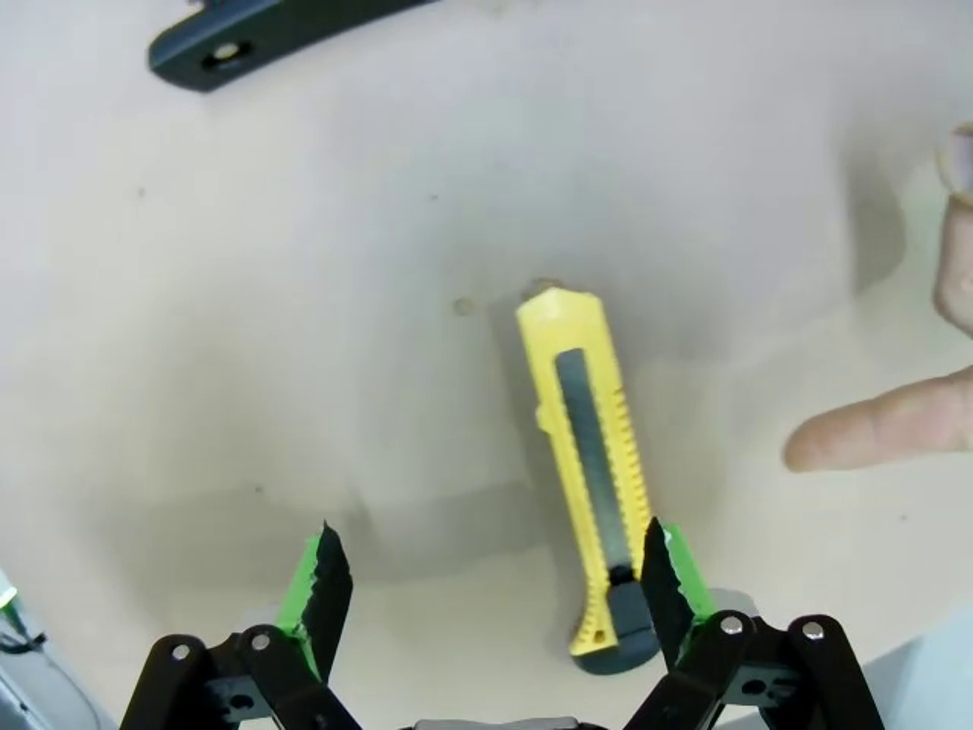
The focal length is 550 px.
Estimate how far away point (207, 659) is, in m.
0.09
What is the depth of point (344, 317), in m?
0.15
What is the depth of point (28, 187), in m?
0.14
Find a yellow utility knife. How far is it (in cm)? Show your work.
Pixel: (583, 411)
Opposite edges: (562, 483), (640, 470)
Size in the image = √((640 − 562)² + (483 − 470)²) = 79 px
Physical size ≈ 2.4 cm
Distance = focal length × physical size ÷ size in the image = 550 × 2.4 ÷ 79 = 16.7 cm
